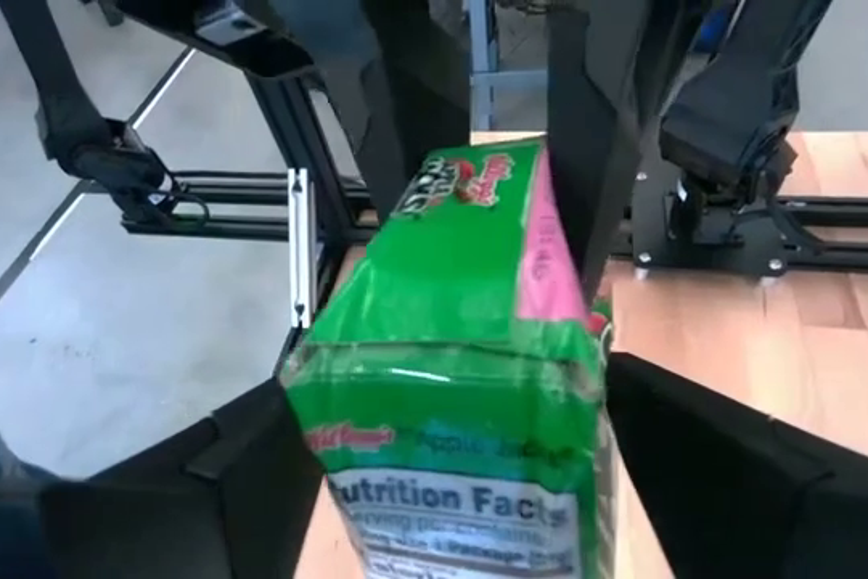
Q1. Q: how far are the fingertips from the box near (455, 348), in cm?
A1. Distance is 5.0 cm.

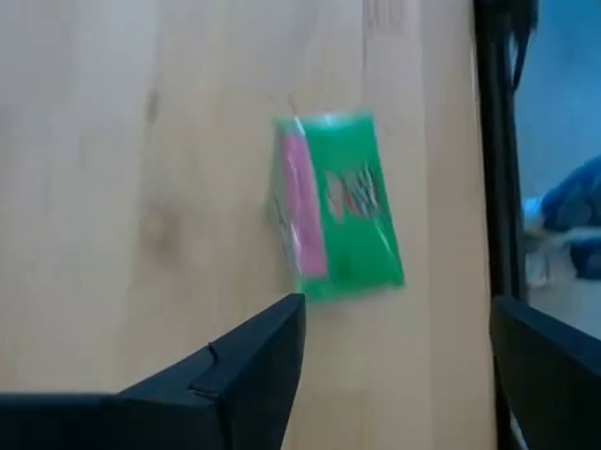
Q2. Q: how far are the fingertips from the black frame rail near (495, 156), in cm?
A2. Distance is 24.8 cm.

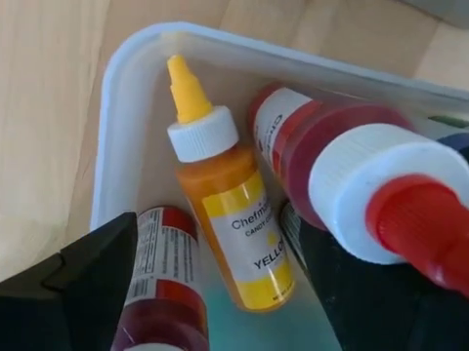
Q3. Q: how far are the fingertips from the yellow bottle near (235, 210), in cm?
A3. Distance is 1.8 cm.

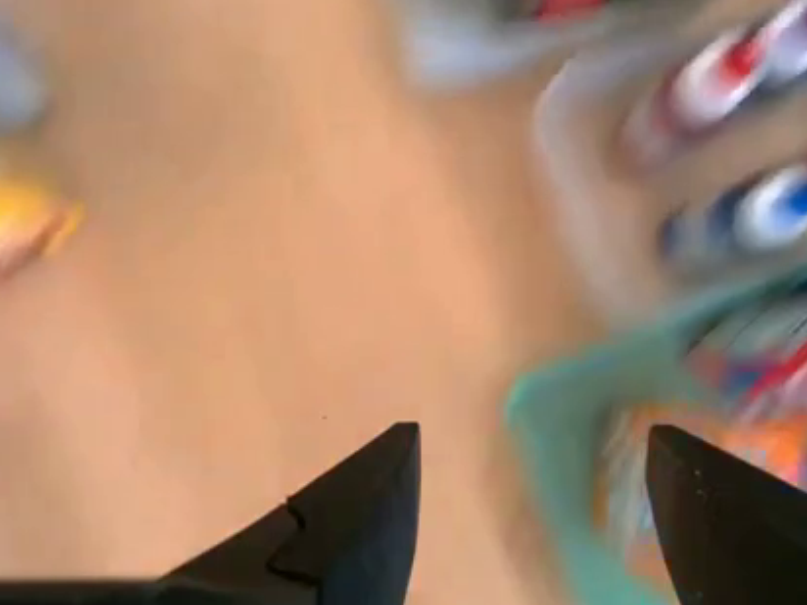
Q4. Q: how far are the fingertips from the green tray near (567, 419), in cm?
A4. Distance is 25.0 cm.

